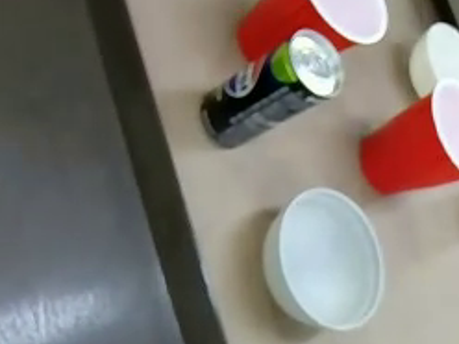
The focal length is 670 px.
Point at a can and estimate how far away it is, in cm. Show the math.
Pixel: (302, 74)
Opposite edges: (256, 61), (286, 118)
Apparent size = √((286 − 256)² + (118 − 61)²) = 64 px
True size ≈ 4.7 cm
Distance = focal length × true size / apparent size = 670 × 4.7 / 64 = 49.2 cm
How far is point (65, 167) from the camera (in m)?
0.443
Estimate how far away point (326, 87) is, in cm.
47.1
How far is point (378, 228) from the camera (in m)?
0.641
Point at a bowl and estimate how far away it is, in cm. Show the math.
Pixel: (322, 252)
Opposite edges: (323, 189), (323, 328)
Apparent size = 328 − 189 = 139 px
True size ≈ 11.1 cm
Distance = focal length × true size / apparent size = 670 × 11.1 / 139 = 53.5 cm
